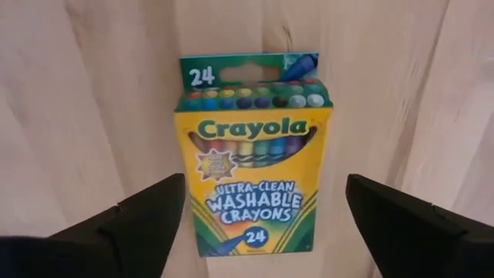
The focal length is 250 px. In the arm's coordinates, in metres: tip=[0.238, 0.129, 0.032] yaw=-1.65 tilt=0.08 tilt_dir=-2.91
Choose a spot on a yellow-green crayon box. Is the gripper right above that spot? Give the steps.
Yellow-green crayon box: pixel (251, 154)
Going straight down, the gripper lands at: (269, 178)
Offset right in the image ≈ -0.008 m
Offset up in the image ≈ 0.012 m
Image right, in the arm's axes = (cos(yaw), sin(yaw)) = (cos(-1.65), sin(-1.65)) = (-0.079, -0.997)
Image up, in the arm's axes = (-sin(yaw), cos(yaw)) = (0.997, -0.079)
Move = offset right × image right + offset up × image up = -0.008 × (-0.079, -0.997) + 0.012 × (0.997, -0.079) = (0.013, 0.007) m
Target = tip + move = (0.238, 0.129) + (0.013, 0.007) = (0.251, 0.136) m
Distance to move = √(0.013² + 0.007²) = 0.015 m
Lined up (within 0.02 m)? 0.015 < 0.02, so yes
